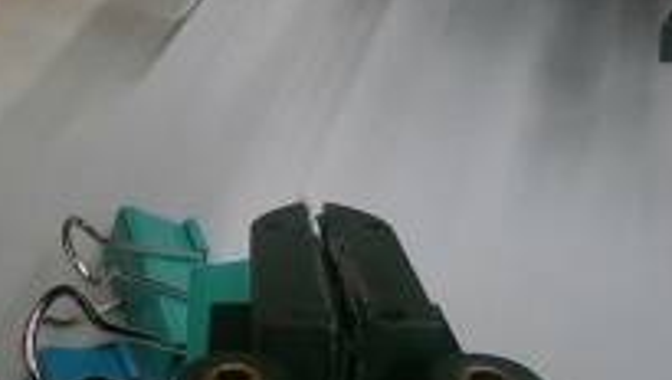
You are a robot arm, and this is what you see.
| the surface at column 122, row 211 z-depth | 17.9 cm |
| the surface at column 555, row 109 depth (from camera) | 26.9 cm |
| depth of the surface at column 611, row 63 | 29.1 cm |
